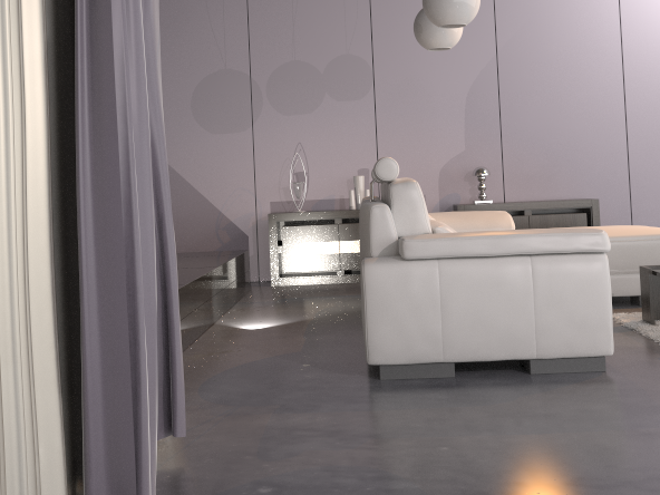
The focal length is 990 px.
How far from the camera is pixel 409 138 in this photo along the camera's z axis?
7.92m

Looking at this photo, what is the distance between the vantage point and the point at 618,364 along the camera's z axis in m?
3.92

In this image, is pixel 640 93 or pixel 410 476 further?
pixel 640 93

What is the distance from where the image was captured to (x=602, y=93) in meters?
7.84

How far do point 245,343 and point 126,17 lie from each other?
8.76 ft

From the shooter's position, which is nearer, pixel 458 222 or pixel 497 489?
pixel 497 489

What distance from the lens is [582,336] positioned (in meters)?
3.74

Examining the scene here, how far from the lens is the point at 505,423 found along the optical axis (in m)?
3.07

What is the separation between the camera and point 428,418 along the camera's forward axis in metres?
3.17

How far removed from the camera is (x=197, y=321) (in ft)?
16.8

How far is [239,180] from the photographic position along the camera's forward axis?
799cm

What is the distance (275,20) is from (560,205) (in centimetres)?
269

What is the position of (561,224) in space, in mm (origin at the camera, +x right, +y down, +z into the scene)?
(1750, -176, 7495)

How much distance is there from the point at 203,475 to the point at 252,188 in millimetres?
5433

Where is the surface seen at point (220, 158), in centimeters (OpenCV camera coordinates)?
(-89, -72, 798)

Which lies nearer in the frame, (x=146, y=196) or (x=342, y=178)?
(x=146, y=196)

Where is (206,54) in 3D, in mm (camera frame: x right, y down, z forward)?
(-1005, -1573, 7931)

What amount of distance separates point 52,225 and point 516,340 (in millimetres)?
2016

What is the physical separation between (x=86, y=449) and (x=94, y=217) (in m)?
0.52

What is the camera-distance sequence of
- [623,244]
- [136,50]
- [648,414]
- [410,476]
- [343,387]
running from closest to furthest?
1. [136,50]
2. [410,476]
3. [648,414]
4. [343,387]
5. [623,244]

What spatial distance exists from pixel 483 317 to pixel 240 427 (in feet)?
3.52

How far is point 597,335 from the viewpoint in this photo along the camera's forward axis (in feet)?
12.3

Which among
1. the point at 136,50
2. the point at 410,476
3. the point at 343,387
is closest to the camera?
the point at 136,50
